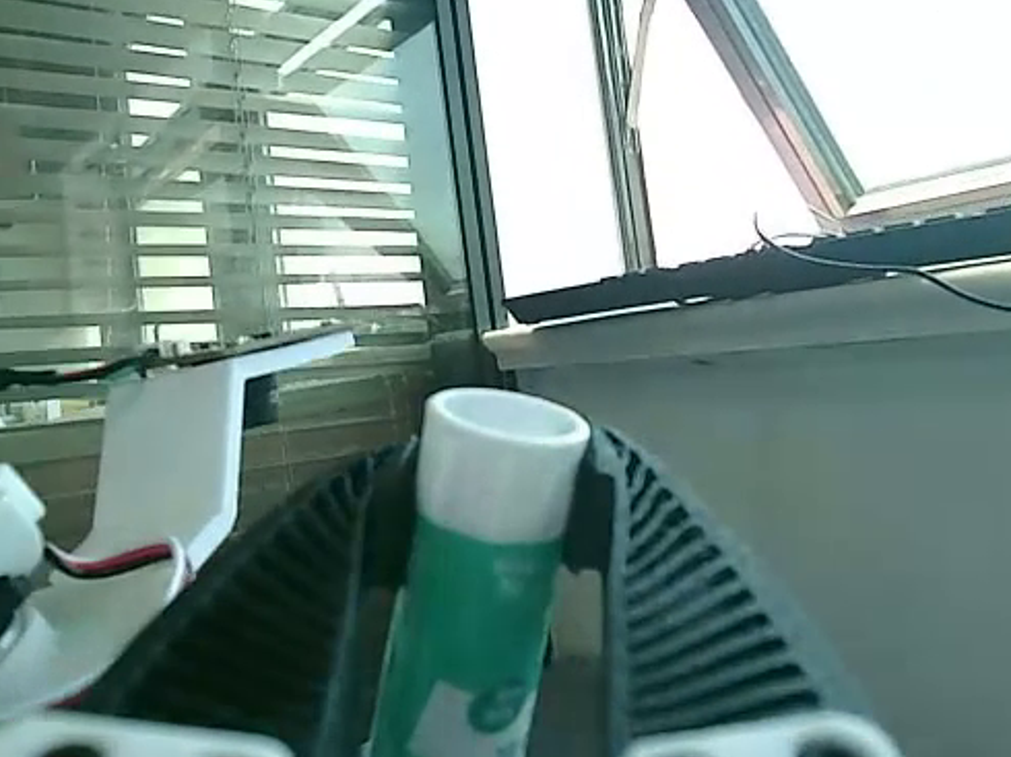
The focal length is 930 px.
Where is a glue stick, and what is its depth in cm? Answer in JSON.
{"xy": [475, 588], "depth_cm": 11.8}
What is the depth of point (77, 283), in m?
0.62
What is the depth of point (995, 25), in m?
0.81
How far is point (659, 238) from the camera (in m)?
0.87
